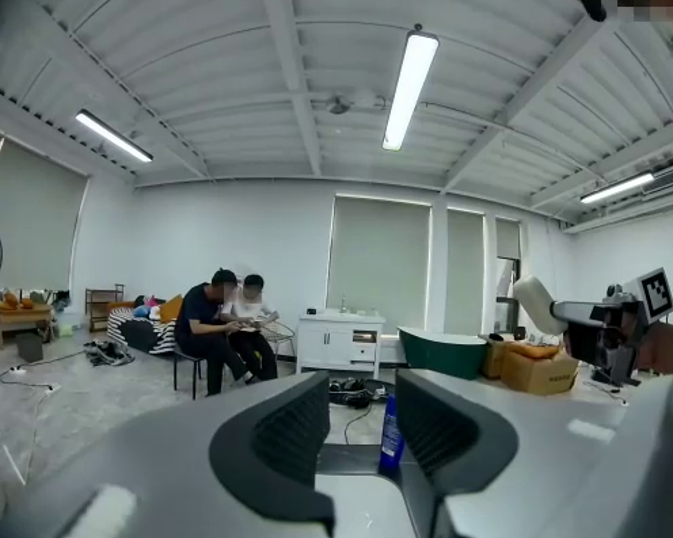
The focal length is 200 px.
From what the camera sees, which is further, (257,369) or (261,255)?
(261,255)

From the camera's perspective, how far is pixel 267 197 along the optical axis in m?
3.268

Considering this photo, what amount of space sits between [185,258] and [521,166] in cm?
553.4

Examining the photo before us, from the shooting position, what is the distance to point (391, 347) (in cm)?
285.1

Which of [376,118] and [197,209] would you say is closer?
[376,118]

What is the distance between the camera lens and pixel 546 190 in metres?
2.274

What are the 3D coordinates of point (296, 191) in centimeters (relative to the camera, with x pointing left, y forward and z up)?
(67.1, 325.7, 126.2)

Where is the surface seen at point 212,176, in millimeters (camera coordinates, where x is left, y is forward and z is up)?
(2120, 3102, 1541)

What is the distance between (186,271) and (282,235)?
1.849 metres

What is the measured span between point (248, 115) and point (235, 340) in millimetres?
2523

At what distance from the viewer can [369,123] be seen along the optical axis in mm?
2038

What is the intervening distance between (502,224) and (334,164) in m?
3.323

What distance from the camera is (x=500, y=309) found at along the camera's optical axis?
3.213 metres

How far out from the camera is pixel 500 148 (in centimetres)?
188.3

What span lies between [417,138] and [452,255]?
1.958 m

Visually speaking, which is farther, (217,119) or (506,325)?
(506,325)

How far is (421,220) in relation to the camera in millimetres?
3194

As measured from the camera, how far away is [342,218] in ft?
10.642

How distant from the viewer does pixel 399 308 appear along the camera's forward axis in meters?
3.103

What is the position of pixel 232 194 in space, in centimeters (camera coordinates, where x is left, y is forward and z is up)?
(180.3, 330.5, 127.4)

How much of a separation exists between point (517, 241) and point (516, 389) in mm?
2863
